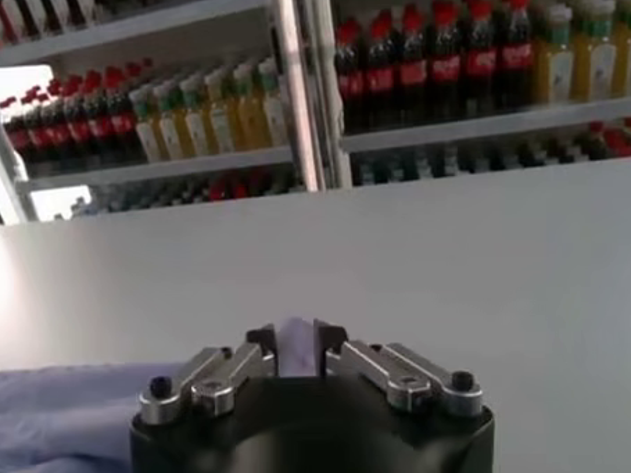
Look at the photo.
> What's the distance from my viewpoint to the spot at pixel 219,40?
137.4 centimetres
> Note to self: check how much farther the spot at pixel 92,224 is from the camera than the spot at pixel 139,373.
33.8 centimetres
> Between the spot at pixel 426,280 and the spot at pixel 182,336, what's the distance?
21.9 centimetres
